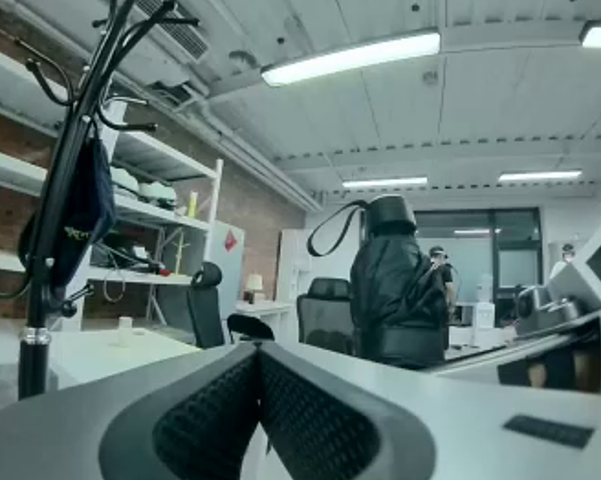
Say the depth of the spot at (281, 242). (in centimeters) Roughly 466.7 centimeters from the viewpoint.
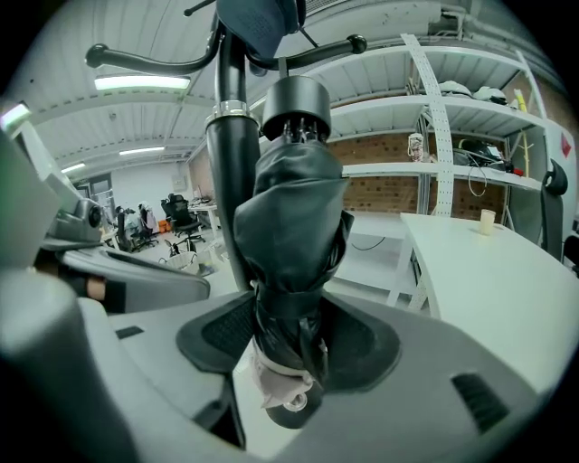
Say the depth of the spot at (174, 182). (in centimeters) Roughly 420.2 centimeters from the viewpoint.
